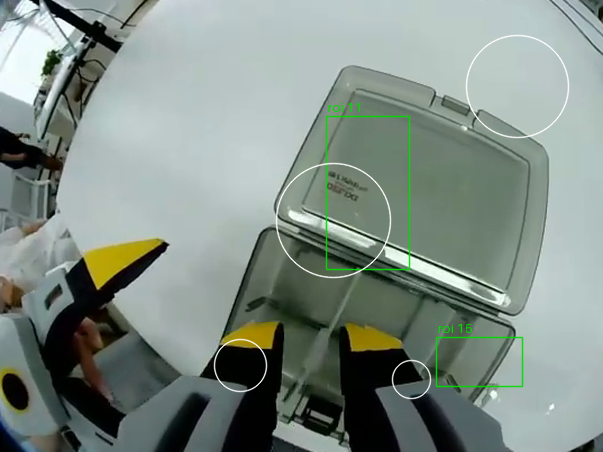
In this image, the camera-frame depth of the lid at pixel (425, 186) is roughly 12.4 cm.
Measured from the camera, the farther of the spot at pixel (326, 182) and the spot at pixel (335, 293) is the spot at pixel (335, 293).
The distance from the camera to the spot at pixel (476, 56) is 13.4 cm.
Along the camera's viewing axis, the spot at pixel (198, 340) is 19.1 cm out.
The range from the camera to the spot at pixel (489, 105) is 13.2 cm.
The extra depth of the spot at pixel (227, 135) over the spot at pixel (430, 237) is 7.7 cm.
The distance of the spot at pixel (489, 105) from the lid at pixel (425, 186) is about 11.3 cm.
